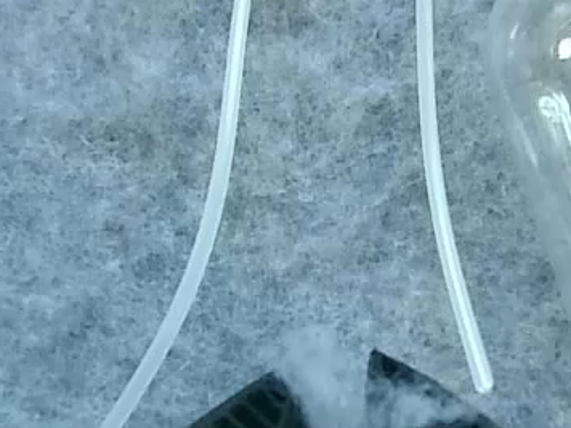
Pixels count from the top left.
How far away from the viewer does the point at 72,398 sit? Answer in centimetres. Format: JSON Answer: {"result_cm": 14}
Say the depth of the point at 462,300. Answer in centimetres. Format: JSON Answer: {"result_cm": 13}
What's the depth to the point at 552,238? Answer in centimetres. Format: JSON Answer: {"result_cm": 13}
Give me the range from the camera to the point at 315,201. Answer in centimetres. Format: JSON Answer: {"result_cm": 14}
